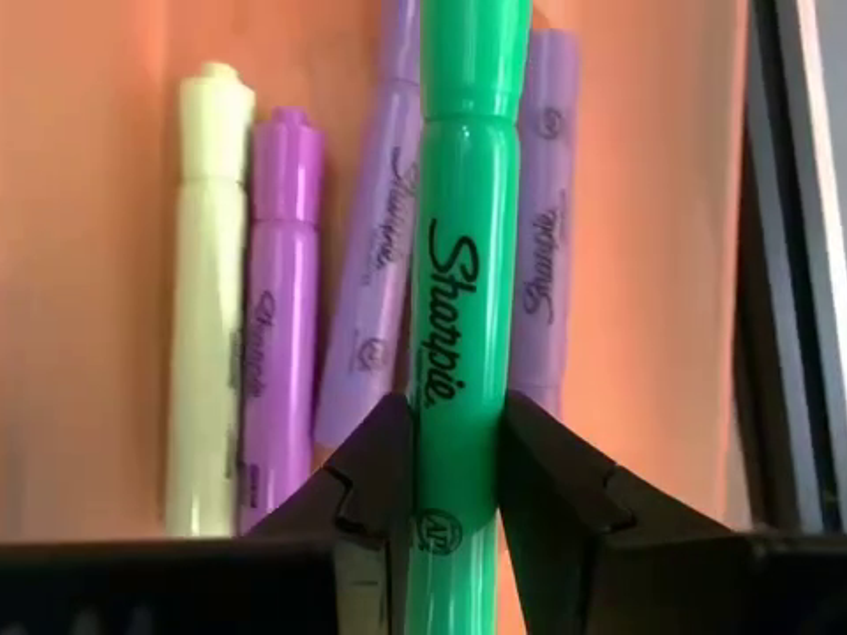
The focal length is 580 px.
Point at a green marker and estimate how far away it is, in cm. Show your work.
Pixel: (457, 265)
Opposite edges: (413, 314), (510, 320)
Apparent size = √((510 - 413)² + (320 - 314)²) = 97 px
Actual size ≈ 1.5 cm
Depth = focal length · actual size / apparent size = 580 · 1.5 / 97 = 9.0 cm
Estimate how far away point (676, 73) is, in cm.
16.3
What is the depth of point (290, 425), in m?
0.141
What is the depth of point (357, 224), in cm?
14.6
